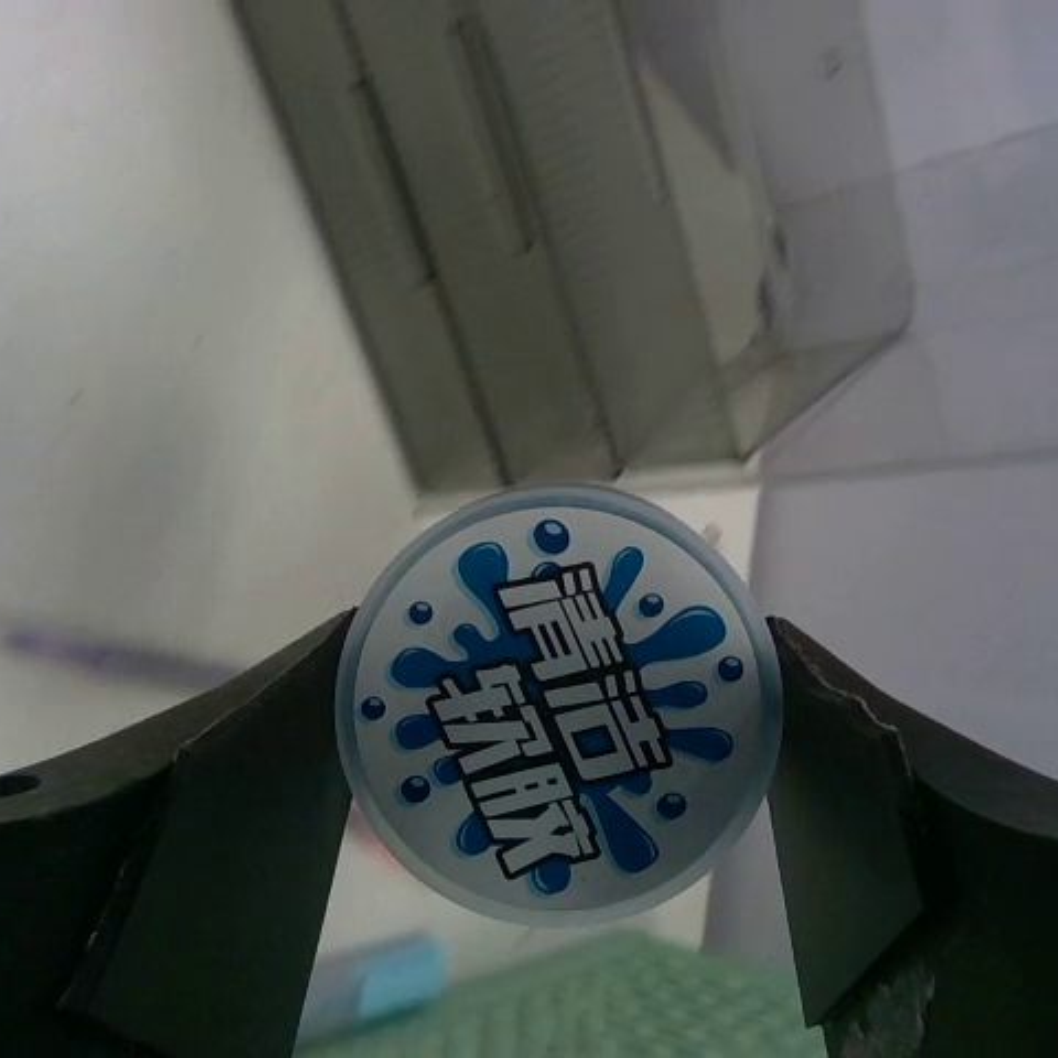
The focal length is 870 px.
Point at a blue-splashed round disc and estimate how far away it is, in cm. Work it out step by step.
Location: (567, 715)
Edges: (558, 488), (558, 924)
Apparent size = 924 - 488 = 436 px
Physical size ≈ 6.1 cm
Depth = focal length * physical size / apparent size = 870 * 6.1 / 436 = 12.2 cm
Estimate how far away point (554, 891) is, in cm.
11.9
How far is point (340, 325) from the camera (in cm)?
35.0
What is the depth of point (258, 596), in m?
0.317
